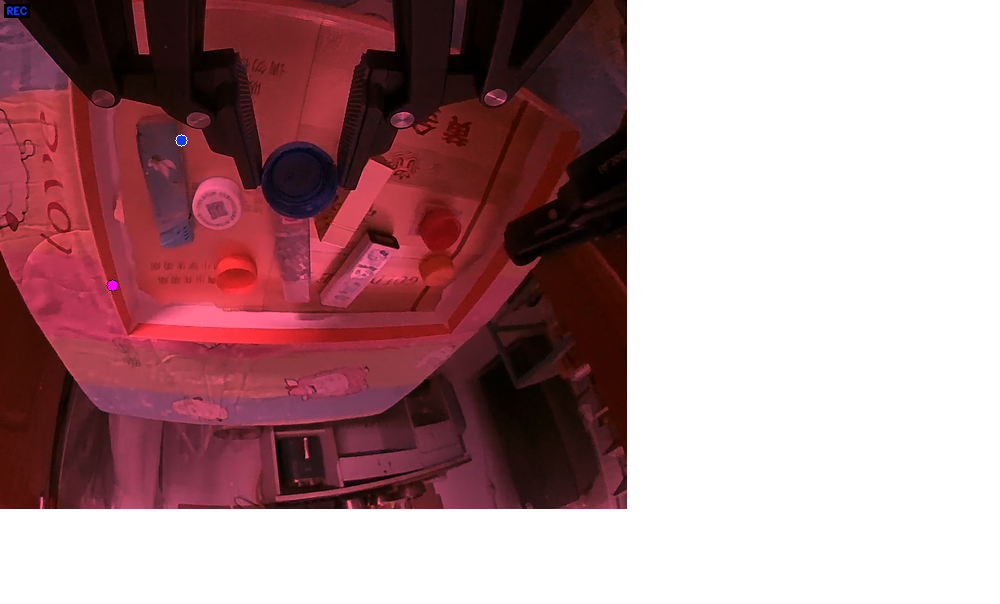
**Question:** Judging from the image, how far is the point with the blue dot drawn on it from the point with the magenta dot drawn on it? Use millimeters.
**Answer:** 107

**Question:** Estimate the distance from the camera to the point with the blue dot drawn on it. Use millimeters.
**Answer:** 154

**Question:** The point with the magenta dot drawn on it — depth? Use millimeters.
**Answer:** 181

